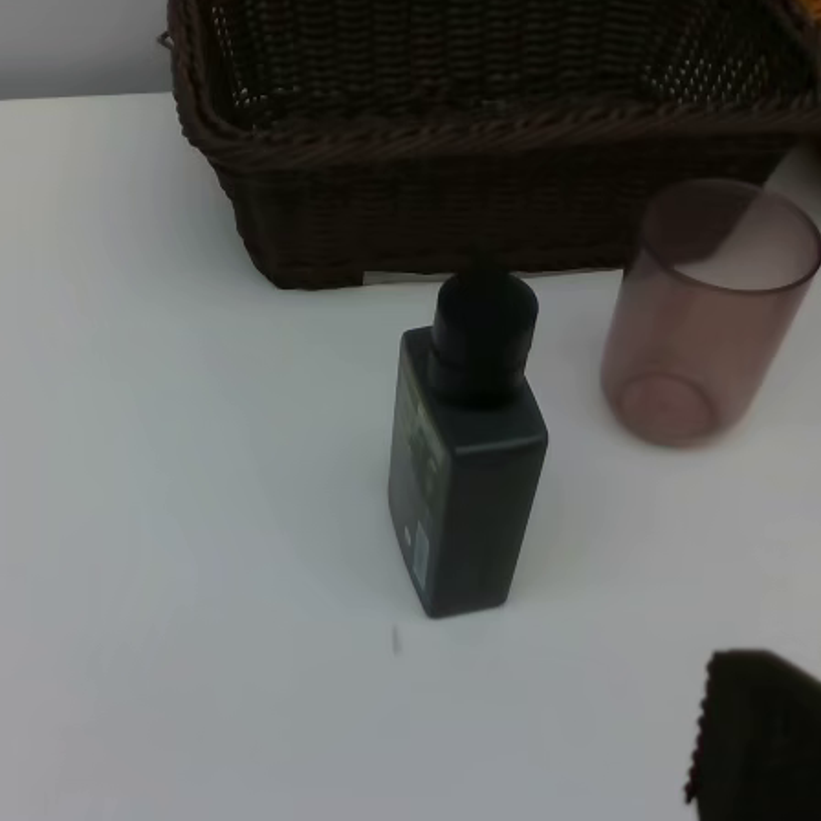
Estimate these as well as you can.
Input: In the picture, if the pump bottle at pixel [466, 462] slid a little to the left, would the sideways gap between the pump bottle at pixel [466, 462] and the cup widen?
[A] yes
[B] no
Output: [A]
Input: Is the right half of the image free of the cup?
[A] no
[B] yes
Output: [A]
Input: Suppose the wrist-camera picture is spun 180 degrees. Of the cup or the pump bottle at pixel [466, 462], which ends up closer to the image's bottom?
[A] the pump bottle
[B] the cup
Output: [B]
